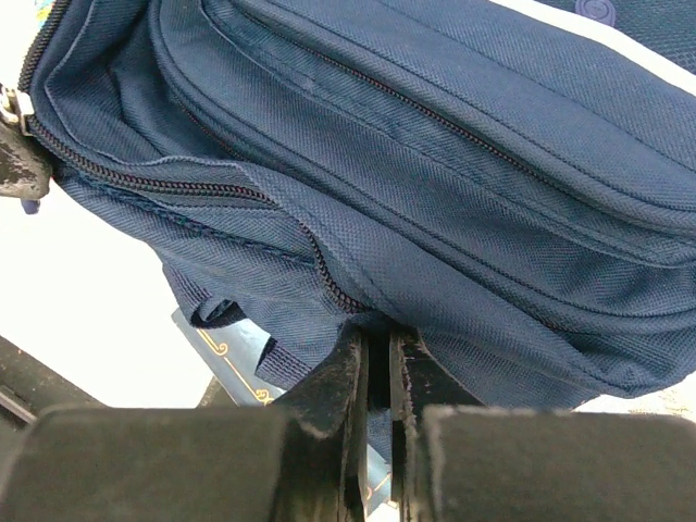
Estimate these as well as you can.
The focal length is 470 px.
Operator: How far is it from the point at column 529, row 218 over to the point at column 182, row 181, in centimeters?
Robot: Roughly 9.4 cm in a straight line.
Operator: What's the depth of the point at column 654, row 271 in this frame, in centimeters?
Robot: 12.3 cm or so.
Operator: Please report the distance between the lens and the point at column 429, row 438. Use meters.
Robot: It's roughly 0.034 m from the lens.
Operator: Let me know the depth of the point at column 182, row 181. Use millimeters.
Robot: Roughly 129 mm from the viewpoint.
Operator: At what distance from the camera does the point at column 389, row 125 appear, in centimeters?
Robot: Around 13.5 cm.
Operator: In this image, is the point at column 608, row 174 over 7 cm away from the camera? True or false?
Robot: True.
